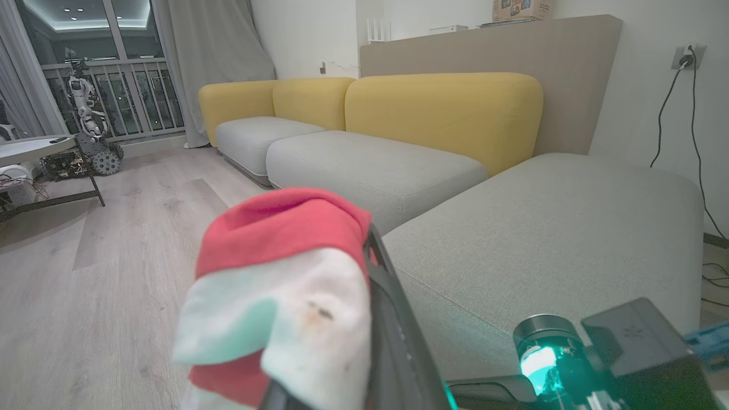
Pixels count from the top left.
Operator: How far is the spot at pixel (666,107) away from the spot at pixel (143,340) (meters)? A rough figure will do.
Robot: Roughly 2.06 m.
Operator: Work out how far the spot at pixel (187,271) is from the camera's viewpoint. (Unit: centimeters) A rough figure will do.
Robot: About 112 cm from the camera.
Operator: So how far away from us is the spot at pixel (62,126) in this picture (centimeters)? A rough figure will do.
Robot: The depth is 248 cm.
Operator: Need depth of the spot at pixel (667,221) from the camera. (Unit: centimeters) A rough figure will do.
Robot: 62 cm from the camera.
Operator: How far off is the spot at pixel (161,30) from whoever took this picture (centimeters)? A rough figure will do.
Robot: I'd say 278 cm.
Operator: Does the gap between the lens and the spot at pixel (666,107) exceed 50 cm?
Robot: Yep
